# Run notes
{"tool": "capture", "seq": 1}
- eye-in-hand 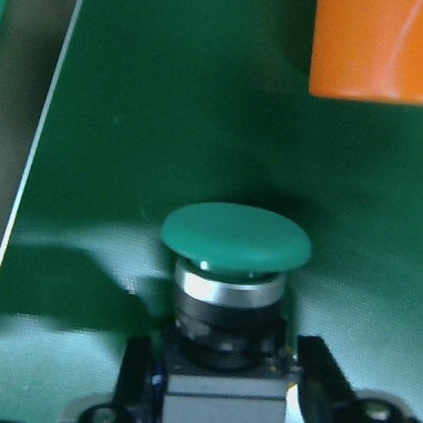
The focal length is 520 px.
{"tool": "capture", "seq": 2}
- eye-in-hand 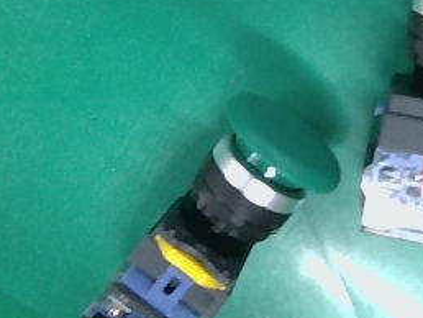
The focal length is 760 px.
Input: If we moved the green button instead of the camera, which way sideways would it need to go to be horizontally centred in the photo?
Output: left
